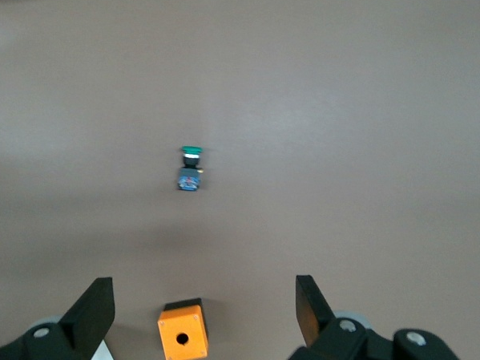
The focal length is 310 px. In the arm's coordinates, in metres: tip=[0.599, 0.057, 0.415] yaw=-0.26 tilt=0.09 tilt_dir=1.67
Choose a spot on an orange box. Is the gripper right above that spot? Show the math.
Orange box: pixel (181, 325)
Going straight down, the gripper lands at: (224, 192)
Error right in the image ~ -0.075 m
Error up in the image ~ -0.225 m
Image right, in the arm's axes = (cos(yaw), sin(yaw)) = (cos(-0.26), sin(-0.26)) = (0.966, -0.257)
Image up, in the arm's axes = (-sin(yaw), cos(yaw)) = (0.257, 0.966)
Move = error right * image right + error up * image up = -0.075 * (0.966, -0.257) + (-0.225) * (0.257, 0.966) = (-0.130, -0.198) m
Goal = tip + move = (0.599, 0.057) + (-0.130, -0.198) = (0.469, -0.141) m
Length of the move = sqrt((-0.130)**2 + (-0.198)**2) = 0.237 m
Lined up (within 0.02 m)? 0.237 >= 0.02, so no
